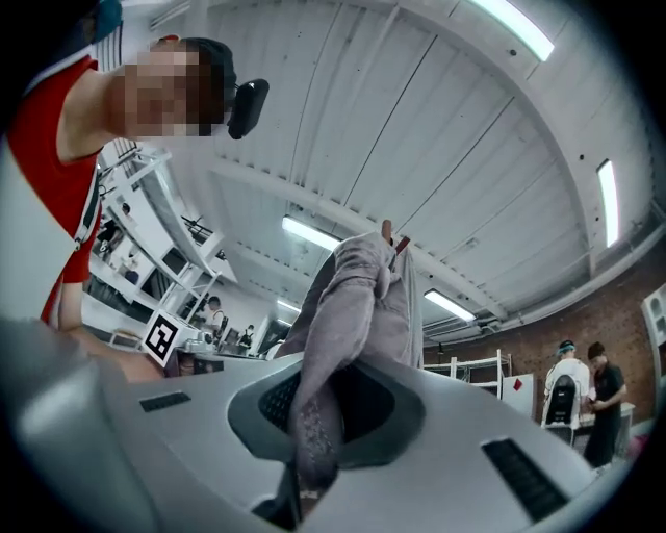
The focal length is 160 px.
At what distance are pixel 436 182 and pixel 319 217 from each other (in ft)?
4.657

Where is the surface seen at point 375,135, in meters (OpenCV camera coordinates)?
(0.360, -1.128, 1.116)

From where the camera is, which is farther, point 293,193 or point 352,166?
point 293,193

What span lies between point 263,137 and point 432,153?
1702 millimetres

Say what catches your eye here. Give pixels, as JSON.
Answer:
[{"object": "fabric", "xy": [359, 302]}]

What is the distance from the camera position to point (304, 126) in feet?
3.913

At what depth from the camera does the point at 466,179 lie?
1.093 metres

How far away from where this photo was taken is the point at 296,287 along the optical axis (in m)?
3.744

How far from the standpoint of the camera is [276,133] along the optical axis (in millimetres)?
1302

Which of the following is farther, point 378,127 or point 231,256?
point 231,256

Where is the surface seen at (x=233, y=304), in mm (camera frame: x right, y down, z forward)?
(-2862, 1112, 4002)

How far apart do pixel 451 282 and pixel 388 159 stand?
1.879 m

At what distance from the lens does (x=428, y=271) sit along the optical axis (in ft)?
6.486

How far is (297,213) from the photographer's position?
2.115 m

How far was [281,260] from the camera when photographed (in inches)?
129.57

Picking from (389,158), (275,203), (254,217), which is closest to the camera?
(389,158)

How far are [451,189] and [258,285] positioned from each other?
15.341 ft

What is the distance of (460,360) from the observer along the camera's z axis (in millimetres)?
2698
